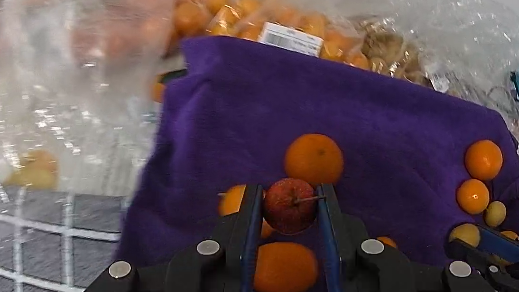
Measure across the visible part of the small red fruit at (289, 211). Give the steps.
Physical span ≈ 2.2 cm
Edges: (286, 234), (294, 178)
Span in the image = √((294 − 286)² + (234 − 178)²) = 57 px
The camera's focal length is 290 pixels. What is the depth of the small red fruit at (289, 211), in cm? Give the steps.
Distance = focal length × physical span ÷ span in the image = 290 × 2.2 ÷ 57 = 11.2 cm
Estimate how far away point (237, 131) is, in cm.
20.4
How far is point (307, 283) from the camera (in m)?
0.139
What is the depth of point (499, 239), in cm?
17.5
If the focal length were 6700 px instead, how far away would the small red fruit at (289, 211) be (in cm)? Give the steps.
Distance = focal length × physical span ÷ span in the image = 6700 × 2.2 ÷ 57 = 258.6 cm
